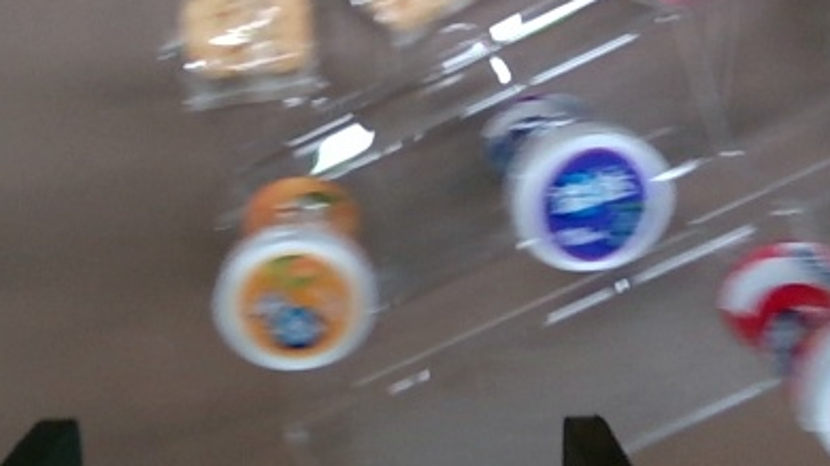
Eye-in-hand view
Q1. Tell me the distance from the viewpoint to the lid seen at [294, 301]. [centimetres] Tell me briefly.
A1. The lid seen at [294, 301] is at a depth of 30.7 cm.

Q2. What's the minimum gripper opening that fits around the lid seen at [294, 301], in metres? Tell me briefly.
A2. A grasp on the lid seen at [294, 301] requires a jaw opening of about 0.060 m.

